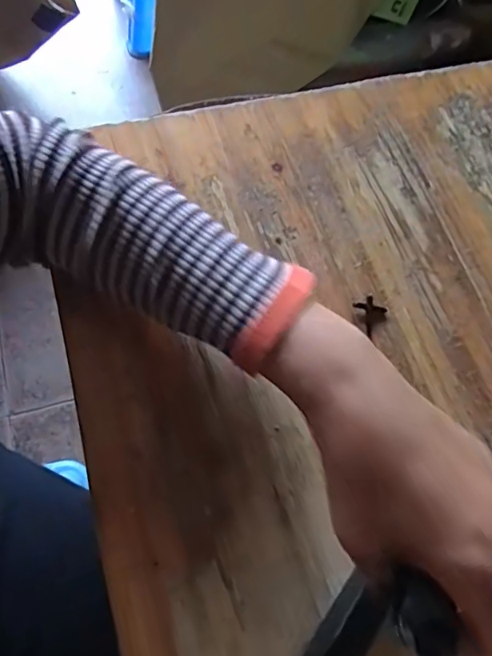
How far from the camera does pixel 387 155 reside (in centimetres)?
37.9

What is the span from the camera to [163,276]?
22.6 centimetres

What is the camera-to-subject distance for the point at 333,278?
33.5 centimetres

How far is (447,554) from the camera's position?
205 millimetres

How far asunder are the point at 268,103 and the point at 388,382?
261mm

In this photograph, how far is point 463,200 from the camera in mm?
378

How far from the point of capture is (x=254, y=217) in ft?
1.119

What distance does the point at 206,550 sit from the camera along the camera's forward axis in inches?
10.68

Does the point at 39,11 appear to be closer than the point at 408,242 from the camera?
No

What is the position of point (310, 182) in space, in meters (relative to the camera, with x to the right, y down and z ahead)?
(0.046, -0.109, 0.358)

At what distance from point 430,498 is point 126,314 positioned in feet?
0.590

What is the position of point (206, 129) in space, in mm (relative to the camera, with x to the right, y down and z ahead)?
(-31, -153, 356)

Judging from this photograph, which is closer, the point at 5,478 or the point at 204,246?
the point at 204,246

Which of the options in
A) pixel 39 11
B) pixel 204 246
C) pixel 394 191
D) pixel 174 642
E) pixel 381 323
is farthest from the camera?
pixel 39 11

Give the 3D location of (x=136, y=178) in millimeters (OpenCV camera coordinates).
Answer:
(-56, -77, 235)

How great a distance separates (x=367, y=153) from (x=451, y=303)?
0.419 ft

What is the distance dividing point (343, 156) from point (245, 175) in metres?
0.080

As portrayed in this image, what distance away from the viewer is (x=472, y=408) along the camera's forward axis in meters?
0.329

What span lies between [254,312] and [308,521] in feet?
0.437

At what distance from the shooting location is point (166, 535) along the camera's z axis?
271 millimetres

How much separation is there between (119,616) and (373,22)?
1.241 meters

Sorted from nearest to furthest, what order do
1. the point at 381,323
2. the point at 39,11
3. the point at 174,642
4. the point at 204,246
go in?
the point at 204,246 → the point at 174,642 → the point at 381,323 → the point at 39,11

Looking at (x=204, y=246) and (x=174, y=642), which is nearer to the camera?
(x=204, y=246)
